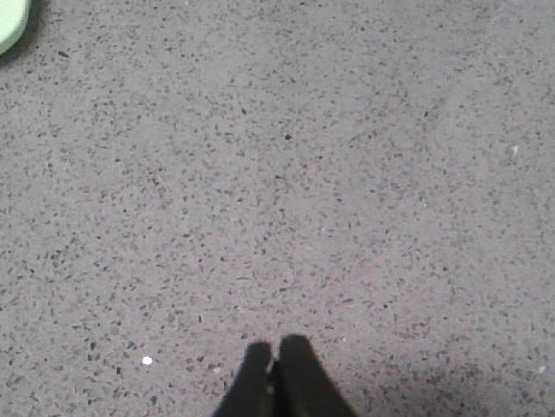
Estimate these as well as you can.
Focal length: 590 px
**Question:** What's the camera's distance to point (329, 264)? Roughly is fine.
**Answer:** approximately 0.26 m

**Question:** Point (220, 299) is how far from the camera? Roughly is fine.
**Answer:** approximately 0.25 m

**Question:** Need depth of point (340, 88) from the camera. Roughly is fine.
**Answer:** approximately 0.31 m

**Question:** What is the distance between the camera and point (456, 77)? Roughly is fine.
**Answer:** approximately 0.32 m

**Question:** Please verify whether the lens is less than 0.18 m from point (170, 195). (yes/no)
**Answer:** no

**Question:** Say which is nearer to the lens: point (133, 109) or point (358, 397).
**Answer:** point (358, 397)

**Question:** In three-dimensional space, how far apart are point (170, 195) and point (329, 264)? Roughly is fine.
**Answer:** approximately 0.08 m

